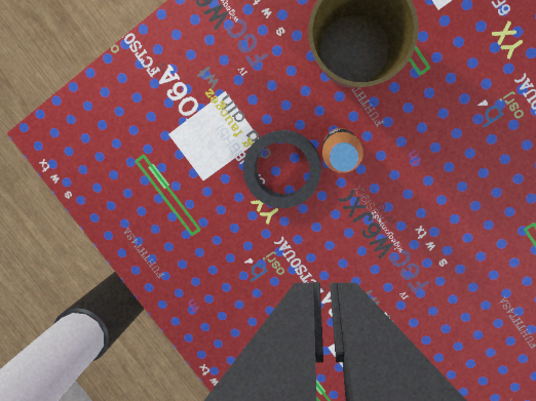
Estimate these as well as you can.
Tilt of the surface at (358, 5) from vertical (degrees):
2
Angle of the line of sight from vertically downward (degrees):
16
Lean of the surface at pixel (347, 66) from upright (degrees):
90
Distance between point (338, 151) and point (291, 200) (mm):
148
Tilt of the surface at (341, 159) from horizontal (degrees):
0
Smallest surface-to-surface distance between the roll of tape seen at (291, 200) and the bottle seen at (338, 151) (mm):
9
